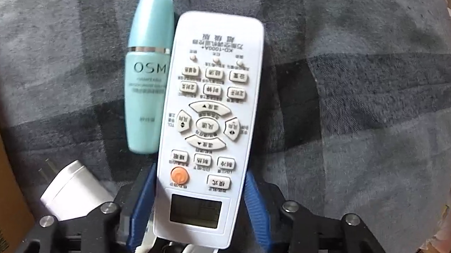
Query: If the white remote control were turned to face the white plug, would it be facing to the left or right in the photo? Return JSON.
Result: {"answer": "left"}
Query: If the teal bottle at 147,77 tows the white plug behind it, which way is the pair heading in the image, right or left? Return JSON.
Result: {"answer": "right"}
